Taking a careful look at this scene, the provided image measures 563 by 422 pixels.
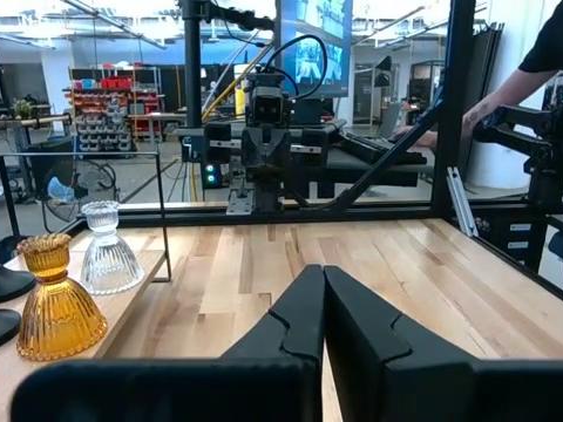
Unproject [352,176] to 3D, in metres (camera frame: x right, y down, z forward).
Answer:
(0.139, -0.067, 0.741)

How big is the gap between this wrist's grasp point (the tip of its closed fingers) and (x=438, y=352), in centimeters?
5.2

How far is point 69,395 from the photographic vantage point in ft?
0.117

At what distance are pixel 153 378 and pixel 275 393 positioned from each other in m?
0.011

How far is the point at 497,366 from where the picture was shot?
3.4cm

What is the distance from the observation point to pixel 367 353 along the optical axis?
6.4 centimetres

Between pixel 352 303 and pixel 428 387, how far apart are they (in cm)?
3.7

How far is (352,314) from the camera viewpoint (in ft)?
0.243

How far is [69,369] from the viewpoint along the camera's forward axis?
0.035m

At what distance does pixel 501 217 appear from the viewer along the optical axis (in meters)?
0.666

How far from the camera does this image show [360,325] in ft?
0.228

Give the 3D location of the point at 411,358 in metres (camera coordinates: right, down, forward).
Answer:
(0.020, 0.022, 0.057)

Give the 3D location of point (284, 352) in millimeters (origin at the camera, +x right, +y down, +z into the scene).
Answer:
(0, 22, 60)

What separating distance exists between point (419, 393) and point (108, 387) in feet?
0.114

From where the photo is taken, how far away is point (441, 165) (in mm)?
648

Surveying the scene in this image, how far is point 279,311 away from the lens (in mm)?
76
